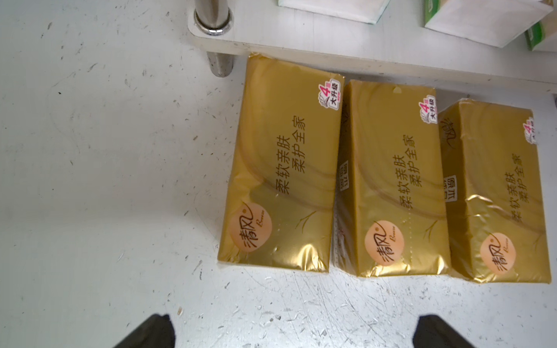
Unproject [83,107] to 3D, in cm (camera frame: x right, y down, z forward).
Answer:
(-18.3, -5.8, 25.7)

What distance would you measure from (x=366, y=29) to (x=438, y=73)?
0.082 m

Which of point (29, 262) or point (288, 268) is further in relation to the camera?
point (29, 262)

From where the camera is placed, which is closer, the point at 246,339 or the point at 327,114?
the point at 327,114

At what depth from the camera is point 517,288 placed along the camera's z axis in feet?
0.900

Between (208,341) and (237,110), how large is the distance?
0.208 m

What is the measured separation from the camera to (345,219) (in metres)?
0.218

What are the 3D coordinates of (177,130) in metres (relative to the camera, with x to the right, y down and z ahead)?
(-0.099, -0.040, 0.263)

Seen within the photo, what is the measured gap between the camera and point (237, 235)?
18.0cm

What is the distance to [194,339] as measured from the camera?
0.229 meters

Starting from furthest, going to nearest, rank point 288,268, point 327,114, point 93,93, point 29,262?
point 93,93 > point 29,262 > point 327,114 > point 288,268

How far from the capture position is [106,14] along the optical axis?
27.7cm

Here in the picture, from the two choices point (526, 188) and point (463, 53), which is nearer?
point (526, 188)

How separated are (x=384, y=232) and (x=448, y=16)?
191 mm

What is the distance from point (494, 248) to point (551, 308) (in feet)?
0.587

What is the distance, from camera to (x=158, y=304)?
231 mm

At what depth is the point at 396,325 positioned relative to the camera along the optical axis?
0.251 metres

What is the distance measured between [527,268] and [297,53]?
0.262 meters

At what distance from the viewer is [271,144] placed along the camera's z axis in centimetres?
19.4

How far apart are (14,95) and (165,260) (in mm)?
197

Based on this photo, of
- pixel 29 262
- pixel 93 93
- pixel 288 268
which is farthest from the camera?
pixel 93 93

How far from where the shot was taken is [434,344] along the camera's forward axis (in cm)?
8.0

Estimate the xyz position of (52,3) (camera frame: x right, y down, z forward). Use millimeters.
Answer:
(-221, -157, 273)
